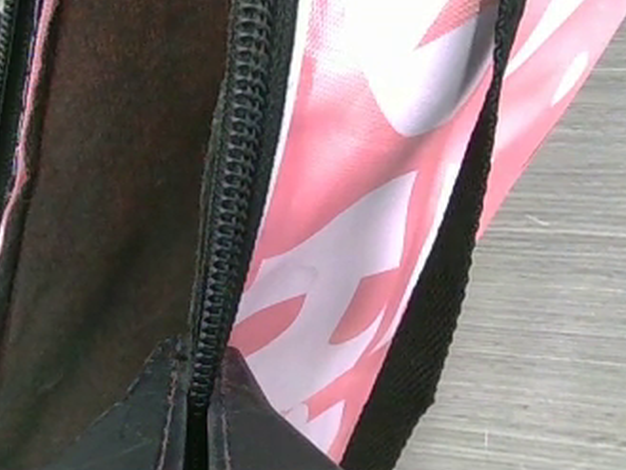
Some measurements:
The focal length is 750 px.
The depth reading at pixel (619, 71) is 0.42 m.
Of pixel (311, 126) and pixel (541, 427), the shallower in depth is pixel (311, 126).
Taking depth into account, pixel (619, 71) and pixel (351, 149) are 0.32 m apart.
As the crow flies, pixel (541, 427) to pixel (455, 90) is 0.27 m.
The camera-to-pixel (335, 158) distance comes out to 0.14 m.
